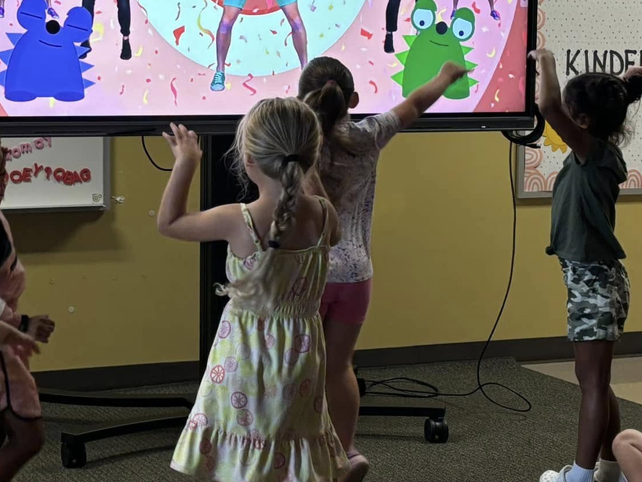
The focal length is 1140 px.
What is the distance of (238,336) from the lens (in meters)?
2.18

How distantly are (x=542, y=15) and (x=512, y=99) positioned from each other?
117cm

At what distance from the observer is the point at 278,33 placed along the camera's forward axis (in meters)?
3.17

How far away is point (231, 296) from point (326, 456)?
0.36 meters

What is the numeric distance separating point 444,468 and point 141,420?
900 mm

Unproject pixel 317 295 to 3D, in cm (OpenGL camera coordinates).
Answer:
(-1, -10, -222)

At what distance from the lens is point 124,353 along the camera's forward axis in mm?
4062

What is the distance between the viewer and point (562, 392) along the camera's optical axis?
4.14 meters

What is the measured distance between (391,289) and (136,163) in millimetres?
1138

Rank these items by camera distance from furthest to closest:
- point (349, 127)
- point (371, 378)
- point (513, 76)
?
point (371, 378) → point (513, 76) → point (349, 127)

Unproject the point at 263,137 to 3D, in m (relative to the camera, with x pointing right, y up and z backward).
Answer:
(-0.10, 0.19, -2.08)

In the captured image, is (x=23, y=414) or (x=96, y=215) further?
(x=96, y=215)

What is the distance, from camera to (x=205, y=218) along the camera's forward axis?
215cm

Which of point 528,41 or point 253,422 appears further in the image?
point 528,41

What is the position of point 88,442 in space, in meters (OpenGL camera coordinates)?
(-0.68, -0.59, -3.34)

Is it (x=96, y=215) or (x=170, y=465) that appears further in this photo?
(x=96, y=215)

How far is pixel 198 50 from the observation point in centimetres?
309

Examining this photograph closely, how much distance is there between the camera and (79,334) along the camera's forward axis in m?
3.98

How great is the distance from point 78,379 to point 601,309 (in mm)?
1897

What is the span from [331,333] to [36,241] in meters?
1.42

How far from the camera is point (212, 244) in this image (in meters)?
3.30

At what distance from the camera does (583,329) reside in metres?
2.97

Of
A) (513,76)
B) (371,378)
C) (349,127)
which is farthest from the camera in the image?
(371,378)
